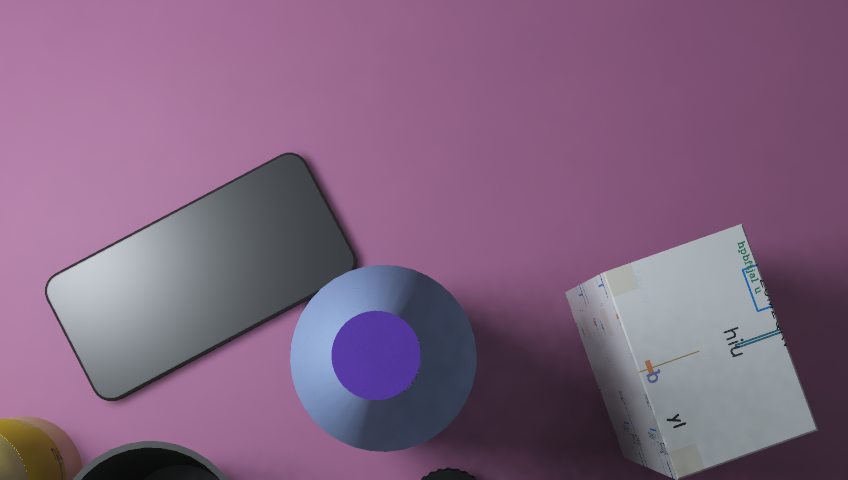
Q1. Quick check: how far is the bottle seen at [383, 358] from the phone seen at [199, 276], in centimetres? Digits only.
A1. 31.3

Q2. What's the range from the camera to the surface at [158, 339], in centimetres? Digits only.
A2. 83.2

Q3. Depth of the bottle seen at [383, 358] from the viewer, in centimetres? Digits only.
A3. 54.0

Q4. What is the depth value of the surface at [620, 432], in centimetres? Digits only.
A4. 81.0

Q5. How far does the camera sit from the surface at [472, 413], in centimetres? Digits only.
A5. 83.8

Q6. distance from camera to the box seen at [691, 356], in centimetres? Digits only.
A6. 66.5

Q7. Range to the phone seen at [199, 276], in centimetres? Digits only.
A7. 83.5

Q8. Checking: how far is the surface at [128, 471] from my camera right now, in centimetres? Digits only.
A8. 79.1

